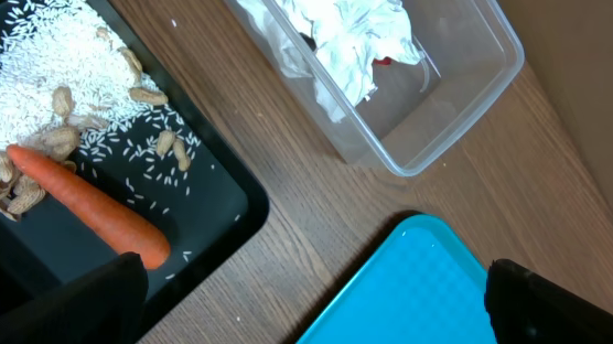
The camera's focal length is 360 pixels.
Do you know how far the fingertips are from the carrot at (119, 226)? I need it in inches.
About 8.8 inches.
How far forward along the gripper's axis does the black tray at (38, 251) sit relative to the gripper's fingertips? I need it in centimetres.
13.3 centimetres along the approach axis.
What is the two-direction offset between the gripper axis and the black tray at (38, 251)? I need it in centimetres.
Move 21.0 centimetres to the left and 11.6 centimetres down.
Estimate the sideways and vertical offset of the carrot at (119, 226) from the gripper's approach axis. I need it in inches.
Aligning the claw with the carrot at (119, 226) in the gripper's own frame takes 5.8 inches to the left and 3.8 inches down.
